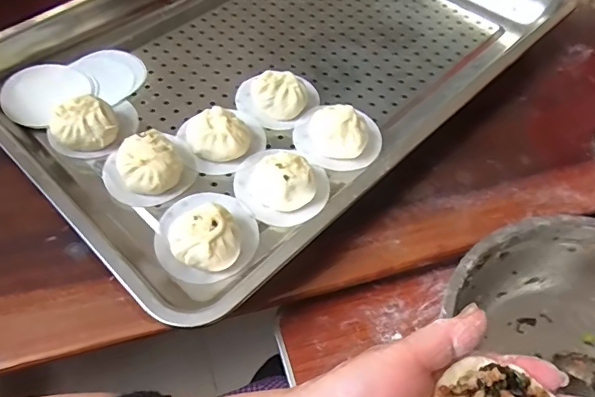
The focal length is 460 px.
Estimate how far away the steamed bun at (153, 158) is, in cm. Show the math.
Edges: (115, 162), (183, 162)
True size: about 6.1 cm
Apparent size = 183 - 115 = 68 px
Distance from the camera = focal length * true size / apparent size = 460 * 6.1 / 68 = 41.3 cm
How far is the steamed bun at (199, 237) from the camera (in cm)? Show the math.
Edges: (167, 239), (240, 239)
True size: about 5.9 cm
Apparent size = 240 - 167 = 73 px
Distance from the camera = focal length * true size / apparent size = 460 * 5.9 / 73 = 37.2 cm
